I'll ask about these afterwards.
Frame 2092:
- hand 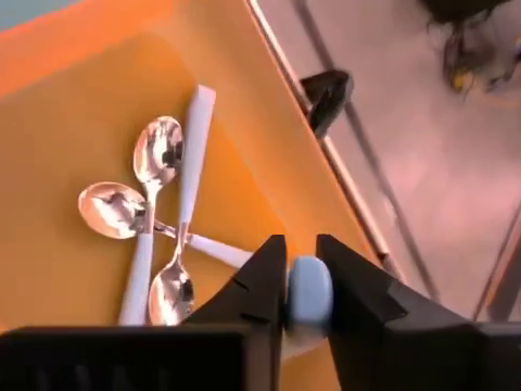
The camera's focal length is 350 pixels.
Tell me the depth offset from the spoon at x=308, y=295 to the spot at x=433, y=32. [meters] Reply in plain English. The difference in camera distance, the spot at x=433, y=32 minus the spoon at x=308, y=295, is 2.090 meters.
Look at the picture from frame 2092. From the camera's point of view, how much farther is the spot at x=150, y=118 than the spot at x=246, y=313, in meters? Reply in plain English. Seen from the camera, the spot at x=150, y=118 lies further off than the spot at x=246, y=313 by about 0.154 meters.
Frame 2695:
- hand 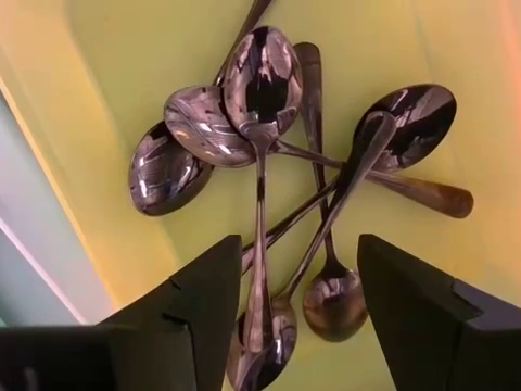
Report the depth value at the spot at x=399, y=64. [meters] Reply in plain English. The z-distance from the camera to the spot at x=399, y=64 is 0.183 meters.
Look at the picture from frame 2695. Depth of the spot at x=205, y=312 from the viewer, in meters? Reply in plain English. Judging by eye, the spot at x=205, y=312 is 0.067 meters from the camera.
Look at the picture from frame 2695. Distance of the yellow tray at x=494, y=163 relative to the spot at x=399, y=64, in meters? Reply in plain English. Measured in 3D, the distance from the spot at x=399, y=64 to the yellow tray at x=494, y=163 is 0.079 meters.
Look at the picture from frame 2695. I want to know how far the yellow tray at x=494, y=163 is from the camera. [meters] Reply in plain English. The depth at the yellow tray at x=494, y=163 is 0.193 meters.
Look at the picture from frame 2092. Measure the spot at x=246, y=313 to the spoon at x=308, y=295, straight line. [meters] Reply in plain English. The spot at x=246, y=313 and the spoon at x=308, y=295 are 0.021 meters apart.
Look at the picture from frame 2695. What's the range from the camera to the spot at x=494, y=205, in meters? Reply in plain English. The camera sees the spot at x=494, y=205 at a depth of 0.198 meters.
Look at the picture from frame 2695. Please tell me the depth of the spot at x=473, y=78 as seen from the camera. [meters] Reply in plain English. Judging by eye, the spot at x=473, y=78 is 0.185 meters from the camera.
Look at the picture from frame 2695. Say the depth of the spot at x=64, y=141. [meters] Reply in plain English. The spot at x=64, y=141 is at a depth of 0.146 meters.
